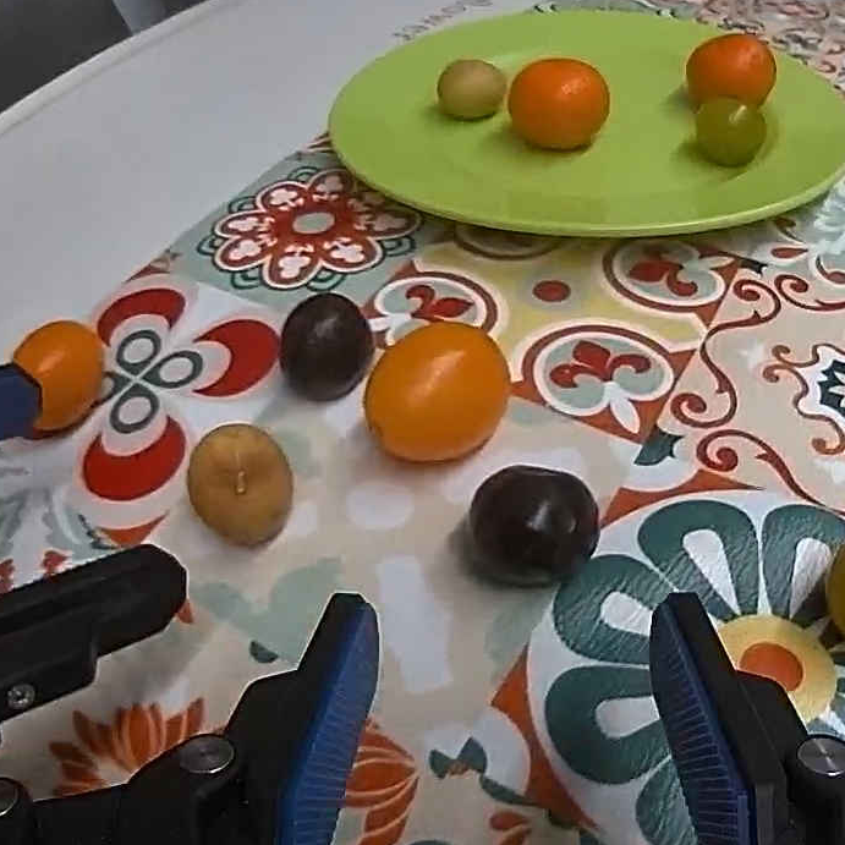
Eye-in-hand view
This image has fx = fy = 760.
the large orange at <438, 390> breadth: 35 mm.
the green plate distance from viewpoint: 270 mm.
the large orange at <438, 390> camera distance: 175 mm.
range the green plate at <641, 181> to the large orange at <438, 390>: 141 mm.
